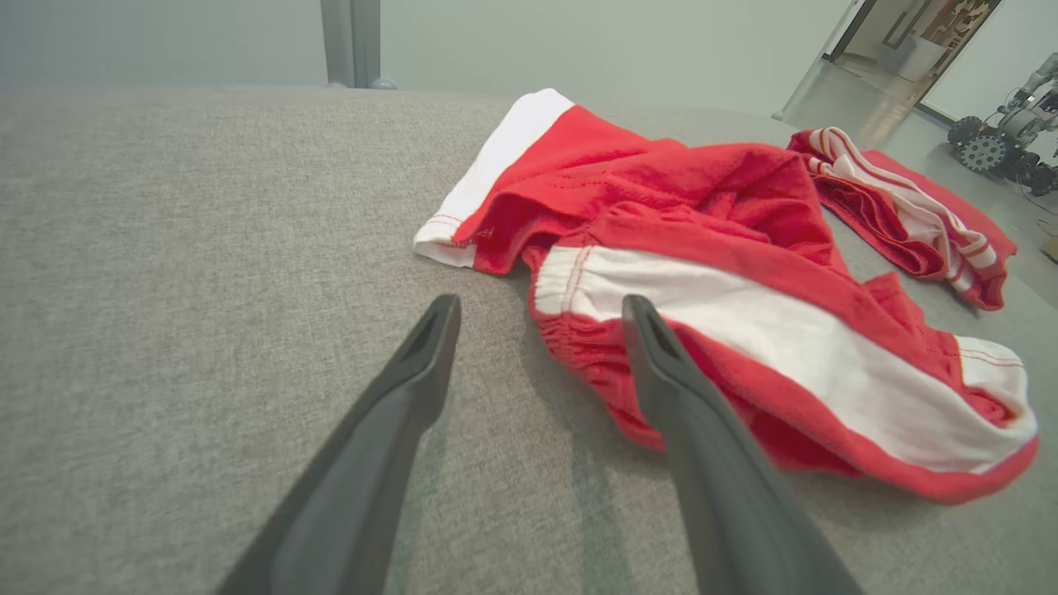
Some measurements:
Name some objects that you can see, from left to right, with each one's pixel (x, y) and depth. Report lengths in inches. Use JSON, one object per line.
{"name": "red and white shirt", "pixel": [732, 245], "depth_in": 4.8}
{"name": "red striped cloth", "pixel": [920, 226], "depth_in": 11.1}
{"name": "white bin", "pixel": [926, 54], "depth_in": 131.5}

